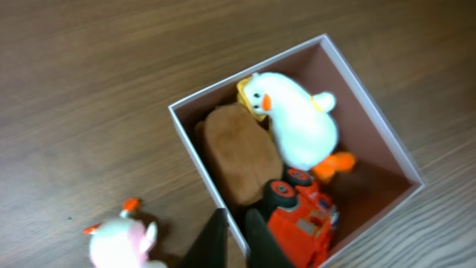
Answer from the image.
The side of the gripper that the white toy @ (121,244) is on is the left.
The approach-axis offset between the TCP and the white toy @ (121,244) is 90 mm.
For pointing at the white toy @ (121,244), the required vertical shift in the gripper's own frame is down.
